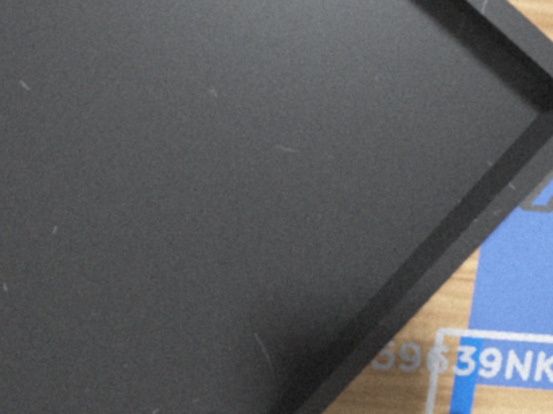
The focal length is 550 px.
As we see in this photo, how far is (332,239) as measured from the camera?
130mm

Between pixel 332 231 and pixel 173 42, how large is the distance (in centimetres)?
5.5

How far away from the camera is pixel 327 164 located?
124 mm

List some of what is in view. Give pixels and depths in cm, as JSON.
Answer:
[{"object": "tray", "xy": [188, 153], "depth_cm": 12.7}]

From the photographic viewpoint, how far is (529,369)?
13.8 cm

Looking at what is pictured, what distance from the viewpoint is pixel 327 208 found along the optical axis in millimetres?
128

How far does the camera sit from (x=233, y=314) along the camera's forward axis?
0.14m

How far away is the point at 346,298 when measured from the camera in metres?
0.13

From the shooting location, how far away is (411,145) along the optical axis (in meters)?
0.12

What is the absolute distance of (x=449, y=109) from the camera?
0.385 ft

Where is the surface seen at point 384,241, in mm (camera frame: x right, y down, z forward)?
(26, 8, 129)

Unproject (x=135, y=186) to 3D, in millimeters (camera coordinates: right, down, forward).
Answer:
(-32, -5, 131)
